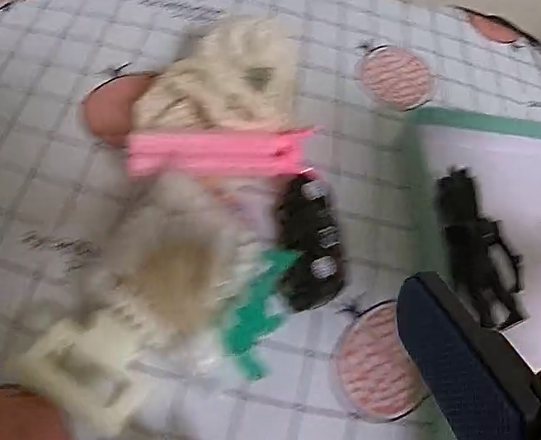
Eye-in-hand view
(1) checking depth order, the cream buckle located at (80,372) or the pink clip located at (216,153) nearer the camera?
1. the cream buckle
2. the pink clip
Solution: 1.
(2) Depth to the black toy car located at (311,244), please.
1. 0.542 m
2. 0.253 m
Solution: 2.
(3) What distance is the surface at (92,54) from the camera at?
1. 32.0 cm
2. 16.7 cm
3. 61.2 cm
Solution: 1.
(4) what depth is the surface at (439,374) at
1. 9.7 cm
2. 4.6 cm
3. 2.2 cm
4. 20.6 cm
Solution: 1.
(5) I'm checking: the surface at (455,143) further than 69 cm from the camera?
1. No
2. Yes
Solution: 1.
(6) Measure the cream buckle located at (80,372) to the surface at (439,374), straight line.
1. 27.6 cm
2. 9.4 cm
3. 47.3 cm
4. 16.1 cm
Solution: 4.
